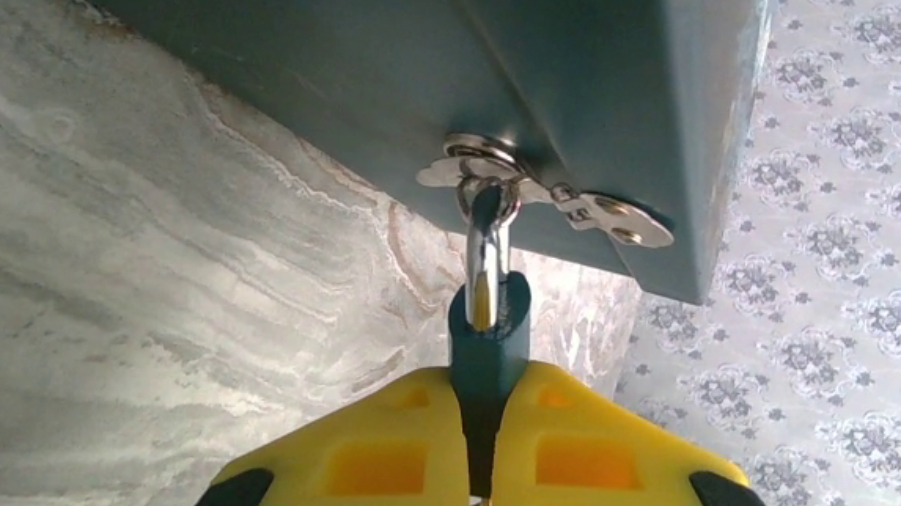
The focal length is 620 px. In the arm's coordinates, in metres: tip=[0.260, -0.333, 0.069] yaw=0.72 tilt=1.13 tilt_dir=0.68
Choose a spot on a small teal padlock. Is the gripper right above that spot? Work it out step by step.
Small teal padlock: at (489, 340)
Spot straight below the gripper: (217, 308)
Error right in the picture ≈ -0.004 m
Error up in the picture ≈ 0.018 m, after correcting for the viewing angle (in raw pixels, the point is below the landing spot)
Picture right, in the arm's axes = (cos(yaw), sin(yaw)) = (cos(0.72), sin(0.72)) = (0.752, 0.659)
Picture up, in the arm's axes = (-sin(yaw), cos(yaw)) = (-0.659, 0.752)
Move = error right × picture right + error up × picture up = -0.004 × (0.752, 0.659) + 0.018 × (-0.659, 0.752) = (-0.015, 0.011) m
Target = tip + move = (0.260, -0.333) + (-0.015, 0.011) = (0.245, -0.322) m
Length of the move = √((-0.015)² + 0.011²) = 0.019 m
Lined up (within 0.02 m)? 0.019 < 0.02, so yes
